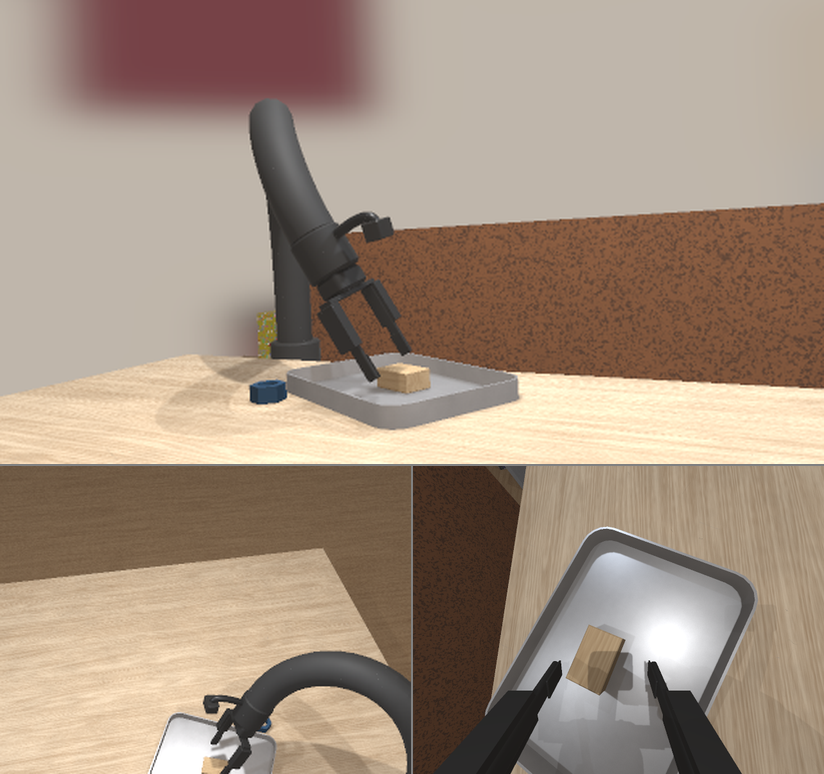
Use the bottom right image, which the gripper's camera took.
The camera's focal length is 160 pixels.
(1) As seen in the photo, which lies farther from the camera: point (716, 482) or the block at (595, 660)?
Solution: Point (716, 482).
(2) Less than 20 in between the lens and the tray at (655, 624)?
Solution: Yes.
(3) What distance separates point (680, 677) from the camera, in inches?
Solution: 6.7 in.
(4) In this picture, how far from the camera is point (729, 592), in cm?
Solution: 17.6 cm.
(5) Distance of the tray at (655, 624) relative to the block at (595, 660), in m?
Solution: 0.075 m.
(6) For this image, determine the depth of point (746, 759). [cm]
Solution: 15.0 cm.
